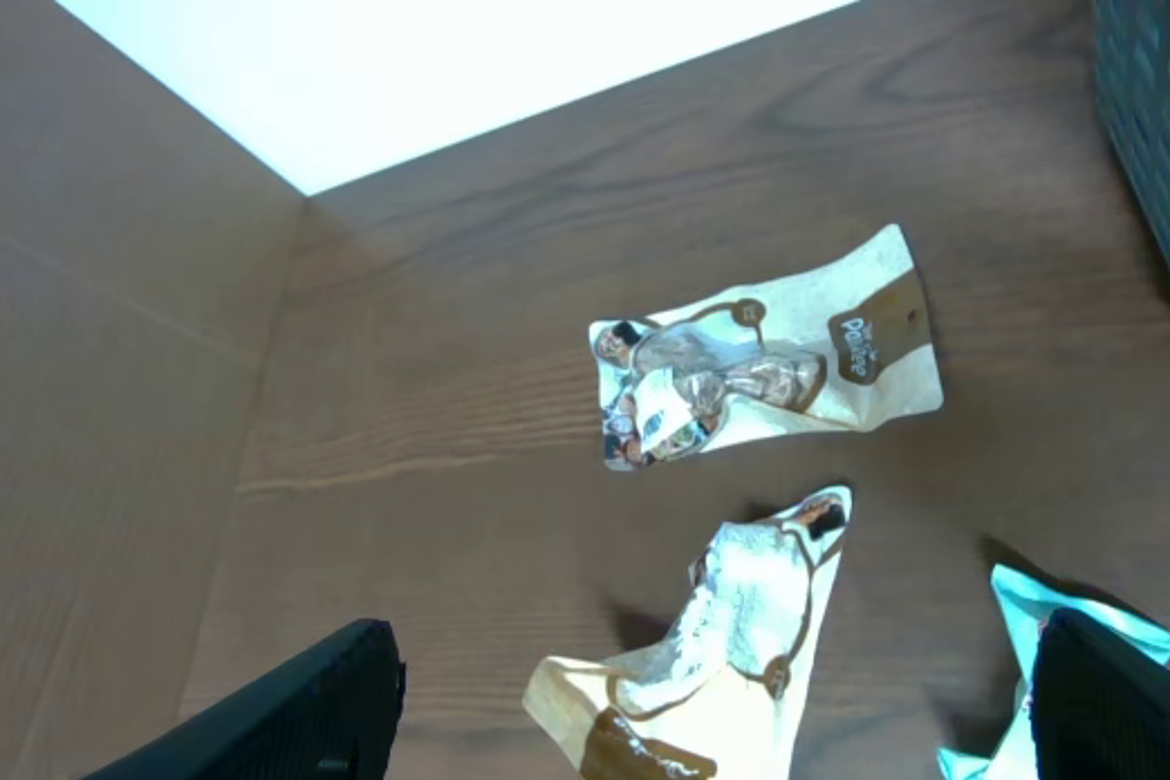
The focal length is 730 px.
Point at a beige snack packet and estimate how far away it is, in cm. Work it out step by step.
Position in the image: (796, 355)
Edges: (603, 416), (927, 312)
Size in pixels = sqrt((927 - 603)^2 + (416 - 312)^2) = 340 px
Real size ≈ 21.5 cm
Depth = focal length * real size / size in pixels = 730 * 21.5 / 340 = 46.2 cm
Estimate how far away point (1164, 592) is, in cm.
35.7
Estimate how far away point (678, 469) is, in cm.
49.1
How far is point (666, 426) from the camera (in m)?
0.450
